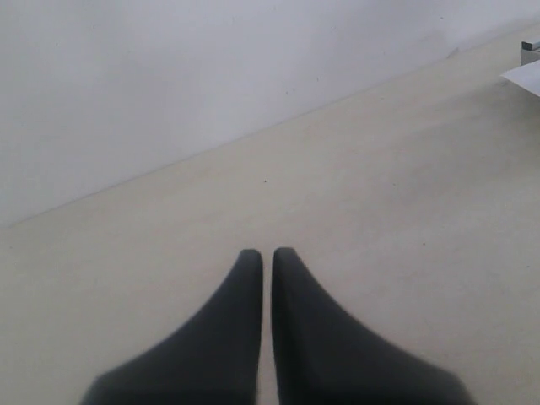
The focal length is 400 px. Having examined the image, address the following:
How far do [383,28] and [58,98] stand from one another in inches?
19.88

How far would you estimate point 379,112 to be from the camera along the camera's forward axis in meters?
0.599

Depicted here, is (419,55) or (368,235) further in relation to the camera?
(419,55)

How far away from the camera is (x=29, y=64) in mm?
582

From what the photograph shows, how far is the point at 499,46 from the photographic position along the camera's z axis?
643mm

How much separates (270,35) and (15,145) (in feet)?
1.404

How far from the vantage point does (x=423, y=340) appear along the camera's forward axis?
295 millimetres

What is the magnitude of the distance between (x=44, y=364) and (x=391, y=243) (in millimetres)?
355

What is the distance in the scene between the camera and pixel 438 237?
36.8 centimetres

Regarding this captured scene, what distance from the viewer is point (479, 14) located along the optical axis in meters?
0.650

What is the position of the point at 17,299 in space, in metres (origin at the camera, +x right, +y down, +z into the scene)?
(-0.306, 0.142, 0.510)

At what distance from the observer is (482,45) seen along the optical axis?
669mm

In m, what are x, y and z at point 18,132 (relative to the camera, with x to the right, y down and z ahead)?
(-0.375, -0.080, 0.626)

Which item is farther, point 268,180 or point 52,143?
point 52,143

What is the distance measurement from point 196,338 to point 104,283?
446 mm

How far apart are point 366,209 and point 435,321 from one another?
0.488ft

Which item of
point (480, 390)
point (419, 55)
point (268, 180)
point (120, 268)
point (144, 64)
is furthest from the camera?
point (419, 55)

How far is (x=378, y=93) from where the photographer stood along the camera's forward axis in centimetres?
65.2

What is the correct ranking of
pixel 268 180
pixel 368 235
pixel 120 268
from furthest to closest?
pixel 268 180, pixel 120 268, pixel 368 235

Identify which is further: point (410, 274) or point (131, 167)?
point (131, 167)

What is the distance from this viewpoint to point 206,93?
64.2 centimetres

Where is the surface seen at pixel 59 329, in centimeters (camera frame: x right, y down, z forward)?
(-21.7, 15.4, 43.6)

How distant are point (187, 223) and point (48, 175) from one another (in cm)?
29.8
